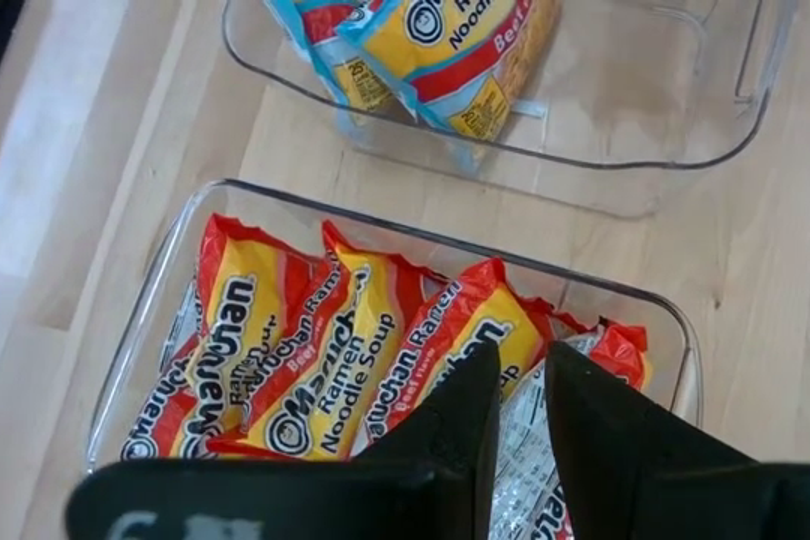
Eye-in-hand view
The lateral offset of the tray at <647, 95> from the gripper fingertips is 10.1 centimeters right.
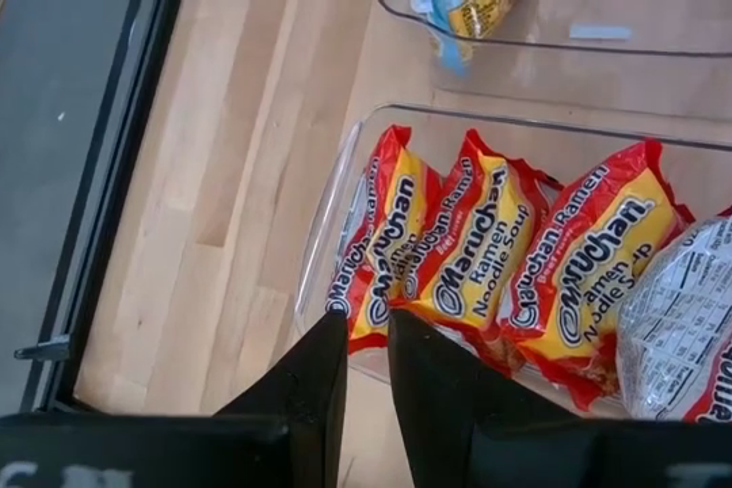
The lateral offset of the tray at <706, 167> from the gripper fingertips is 23.6 centimeters right.
